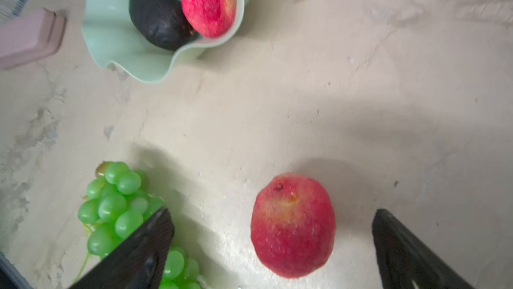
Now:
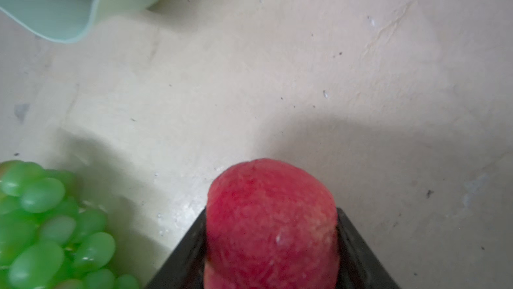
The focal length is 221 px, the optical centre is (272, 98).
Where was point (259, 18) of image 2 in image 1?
[272, 61]
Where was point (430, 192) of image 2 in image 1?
[396, 182]
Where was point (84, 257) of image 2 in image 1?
hidden
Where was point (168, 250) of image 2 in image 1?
[207, 229]
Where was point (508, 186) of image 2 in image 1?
[455, 176]
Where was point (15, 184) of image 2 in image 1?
[113, 175]
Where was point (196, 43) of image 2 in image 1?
[228, 80]
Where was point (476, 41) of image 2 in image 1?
[426, 71]
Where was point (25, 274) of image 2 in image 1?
[124, 227]
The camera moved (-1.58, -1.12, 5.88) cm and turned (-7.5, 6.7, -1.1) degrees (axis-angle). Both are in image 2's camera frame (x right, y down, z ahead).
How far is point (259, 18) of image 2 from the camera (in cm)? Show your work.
Match in image 1: (272, 61)
Lens distortion: small
With the camera's turn undone = (272, 61) rotated by (7.5, -6.7, 1.1) degrees = (247, 30)
Disparity in x = 247 - 259 = -12 px
Pixels from centre = 247 - 272 = -25 px
Depth = (focal length * move right - pixels from centre * move ahead) / disparity = (221 * (-1.58) - (-25) * 5.88) / (-12) = (-349.18 - (-147)) / (-12) = -202.18 / (-12) = 16.8 cm
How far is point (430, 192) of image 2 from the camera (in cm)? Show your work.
Match in image 1: (396, 182)
Lens distortion: small, but non-square pixels can throw off triangulation
Depth by eye: about 12.3 cm
